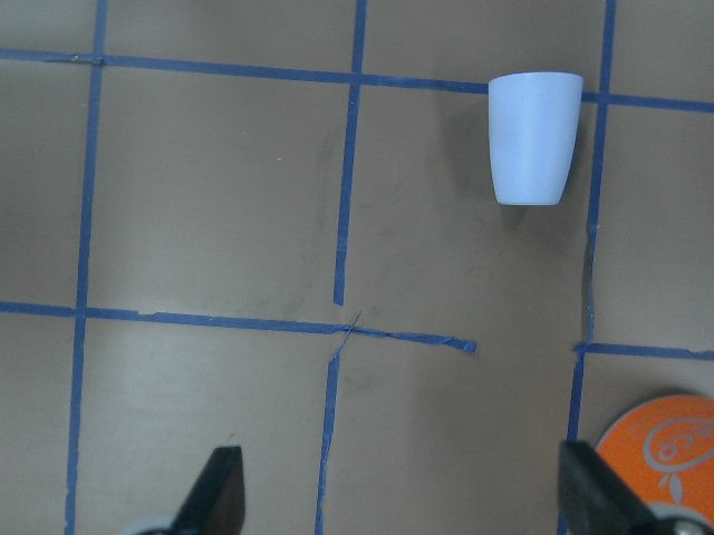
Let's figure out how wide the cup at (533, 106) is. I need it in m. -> About 0.070 m.
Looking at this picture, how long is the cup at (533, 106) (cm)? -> About 10.7 cm, I think.
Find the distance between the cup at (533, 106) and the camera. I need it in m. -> It's about 0.425 m away.
